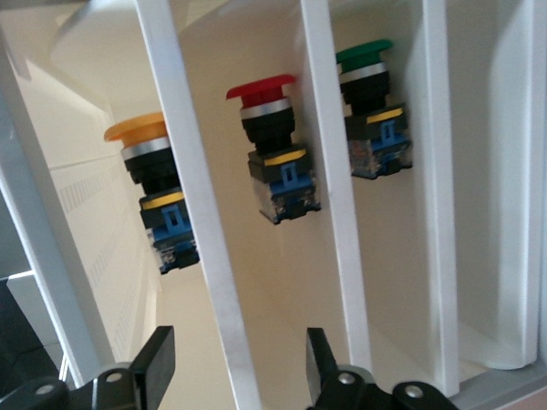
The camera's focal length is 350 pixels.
Query: does the red-capped button at <263, 91> fall within 7 centimeters of gripper tips
(yes/no)
Result: No
